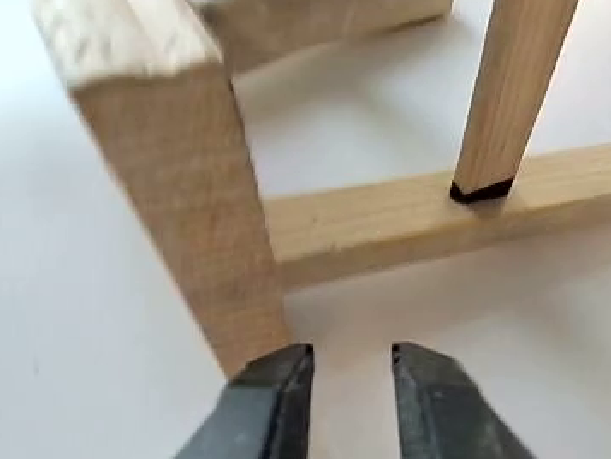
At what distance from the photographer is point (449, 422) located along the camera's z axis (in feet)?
0.210

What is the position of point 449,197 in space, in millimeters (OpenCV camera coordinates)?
(63, -14, 227)

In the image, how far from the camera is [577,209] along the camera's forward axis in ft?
0.758

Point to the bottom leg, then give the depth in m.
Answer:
(485, 213), 0.222 m

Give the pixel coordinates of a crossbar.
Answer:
(519, 57)

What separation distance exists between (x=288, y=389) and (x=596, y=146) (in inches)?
9.47

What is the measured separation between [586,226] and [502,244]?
0.151ft

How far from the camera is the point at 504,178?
219 mm

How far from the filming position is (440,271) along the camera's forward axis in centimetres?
22.2

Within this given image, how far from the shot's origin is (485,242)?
0.229 m

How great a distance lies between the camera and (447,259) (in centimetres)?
22.7

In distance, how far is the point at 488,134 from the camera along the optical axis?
7.88 inches

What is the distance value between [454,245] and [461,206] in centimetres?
1.7

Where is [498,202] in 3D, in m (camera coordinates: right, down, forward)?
(0.085, -0.012, 0.225)

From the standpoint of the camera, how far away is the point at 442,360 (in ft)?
0.267
